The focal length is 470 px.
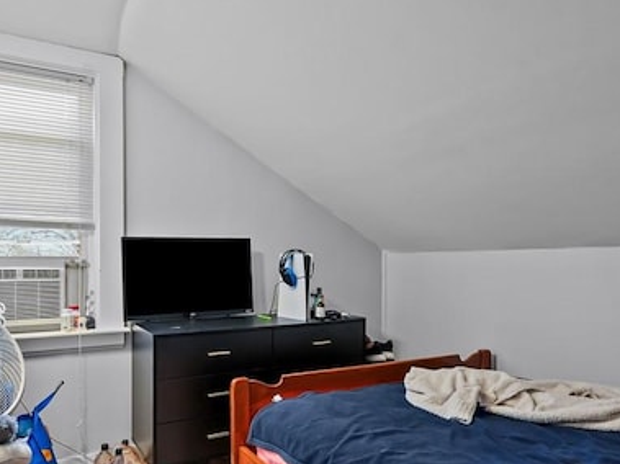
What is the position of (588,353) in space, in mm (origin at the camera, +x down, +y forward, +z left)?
(592, 2367, -1311)

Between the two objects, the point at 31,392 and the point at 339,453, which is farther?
the point at 31,392

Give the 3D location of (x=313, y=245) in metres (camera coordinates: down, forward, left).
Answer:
(0.10, 3.21, -0.01)

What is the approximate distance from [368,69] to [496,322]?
166cm

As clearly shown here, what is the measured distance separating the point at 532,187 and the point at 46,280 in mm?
2402

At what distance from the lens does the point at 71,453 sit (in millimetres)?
2317

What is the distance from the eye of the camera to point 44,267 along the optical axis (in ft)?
7.79

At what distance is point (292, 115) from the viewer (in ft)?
7.92

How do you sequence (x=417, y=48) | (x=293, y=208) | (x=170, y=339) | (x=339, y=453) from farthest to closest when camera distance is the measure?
1. (x=293, y=208)
2. (x=170, y=339)
3. (x=417, y=48)
4. (x=339, y=453)

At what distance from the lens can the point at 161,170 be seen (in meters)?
2.70

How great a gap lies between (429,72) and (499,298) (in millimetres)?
1501

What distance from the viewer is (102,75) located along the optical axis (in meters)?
2.55

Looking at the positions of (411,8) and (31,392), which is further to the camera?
(31,392)

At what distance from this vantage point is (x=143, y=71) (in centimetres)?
264

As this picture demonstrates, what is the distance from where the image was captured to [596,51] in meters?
1.47

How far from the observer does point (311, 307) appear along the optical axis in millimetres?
3038

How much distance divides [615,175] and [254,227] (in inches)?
72.9

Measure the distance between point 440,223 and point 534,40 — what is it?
1330mm

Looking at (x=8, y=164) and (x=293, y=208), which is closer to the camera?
(x=8, y=164)

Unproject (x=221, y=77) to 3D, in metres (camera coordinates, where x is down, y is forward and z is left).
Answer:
(-0.76, 2.36, 0.45)

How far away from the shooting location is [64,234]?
2.46 m

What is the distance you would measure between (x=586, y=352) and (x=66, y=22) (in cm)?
299

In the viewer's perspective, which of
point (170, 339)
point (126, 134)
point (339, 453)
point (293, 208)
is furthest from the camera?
point (293, 208)
